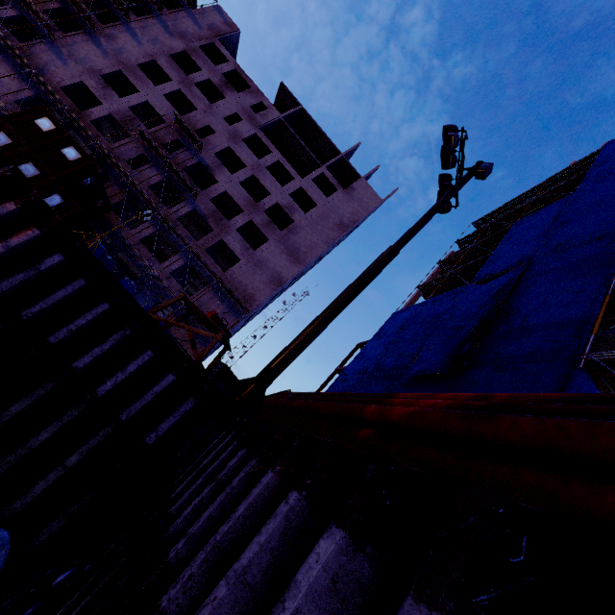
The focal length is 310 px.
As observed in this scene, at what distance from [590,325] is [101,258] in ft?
92.0

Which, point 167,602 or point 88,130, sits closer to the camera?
point 167,602

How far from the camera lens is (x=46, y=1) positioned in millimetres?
30188

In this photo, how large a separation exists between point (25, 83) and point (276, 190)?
2412 centimetres

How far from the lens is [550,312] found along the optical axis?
1164 centimetres

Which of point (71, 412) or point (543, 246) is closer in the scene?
point (71, 412)

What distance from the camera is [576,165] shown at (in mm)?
25094

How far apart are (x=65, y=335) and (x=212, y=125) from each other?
36485mm

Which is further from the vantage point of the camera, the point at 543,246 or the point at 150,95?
the point at 150,95

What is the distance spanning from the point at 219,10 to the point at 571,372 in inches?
2059

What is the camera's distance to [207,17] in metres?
37.3

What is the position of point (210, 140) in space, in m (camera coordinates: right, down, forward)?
(-10.46, -18.06, 33.31)

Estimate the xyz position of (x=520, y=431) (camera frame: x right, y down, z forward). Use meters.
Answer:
(0.81, 0.47, 1.16)

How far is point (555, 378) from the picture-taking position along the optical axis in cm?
903

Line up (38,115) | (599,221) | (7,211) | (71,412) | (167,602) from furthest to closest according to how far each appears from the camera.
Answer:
(38,115), (599,221), (7,211), (71,412), (167,602)

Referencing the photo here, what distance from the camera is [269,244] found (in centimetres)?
3278

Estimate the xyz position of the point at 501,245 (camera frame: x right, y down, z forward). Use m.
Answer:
(13.43, -4.30, 21.33)

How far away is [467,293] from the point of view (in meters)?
18.1

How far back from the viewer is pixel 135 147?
3009 centimetres

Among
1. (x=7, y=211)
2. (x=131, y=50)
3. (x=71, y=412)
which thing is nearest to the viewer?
(x=71, y=412)

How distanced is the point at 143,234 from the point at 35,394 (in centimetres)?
2779

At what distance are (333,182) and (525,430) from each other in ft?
133

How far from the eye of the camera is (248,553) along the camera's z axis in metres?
1.53
